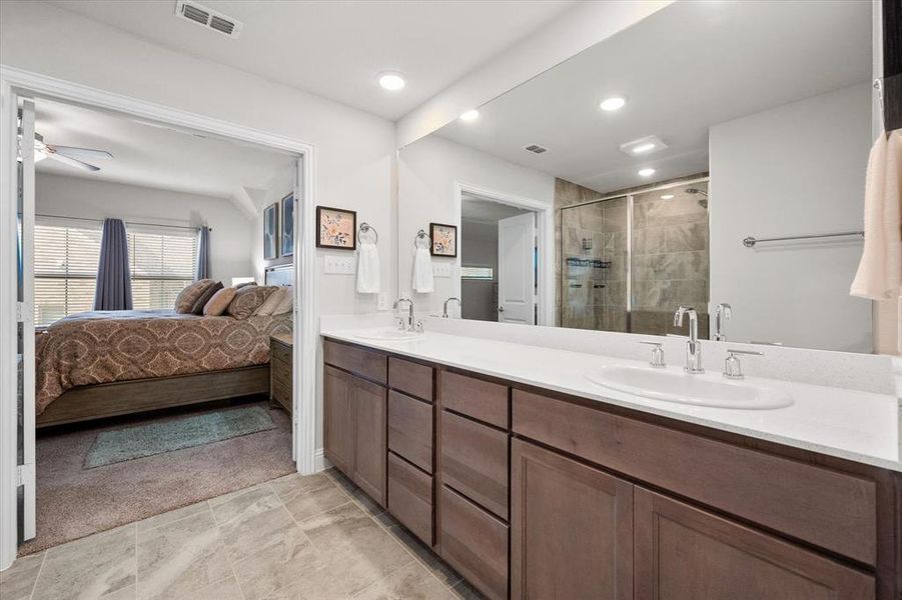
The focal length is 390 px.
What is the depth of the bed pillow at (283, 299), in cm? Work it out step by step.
Opposite edges: (282, 286), (282, 314)
Real size ≈ 29.6 cm
Apparent size = 314 - 286 = 28 px
Depth = focal length · real size / apparent size = 390 · 29.6 / 28 = 412.3 cm
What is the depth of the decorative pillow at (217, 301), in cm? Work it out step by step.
Opposite edges: (230, 287), (209, 316)
Real size ≈ 34.9 cm
Apparent size = √((230 - 209)² + (316 - 287)²) = 36 px
Depth = focal length · real size / apparent size = 390 · 34.9 / 36 = 378.1 cm
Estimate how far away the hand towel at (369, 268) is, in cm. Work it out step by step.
Opposite edges: (368, 242), (368, 294)
Real size ≈ 34.3 cm
Apparent size = 294 - 242 = 52 px
Depth = focal length · real size / apparent size = 390 · 34.3 / 52 = 257.2 cm
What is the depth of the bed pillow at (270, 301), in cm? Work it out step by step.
Opposite edges: (288, 286), (261, 316)
Real size ≈ 40.4 cm
Apparent size = √((288 - 261)² + (316 - 286)²) = 40 px
Depth = focal length · real size / apparent size = 390 · 40.4 / 40 = 393.9 cm
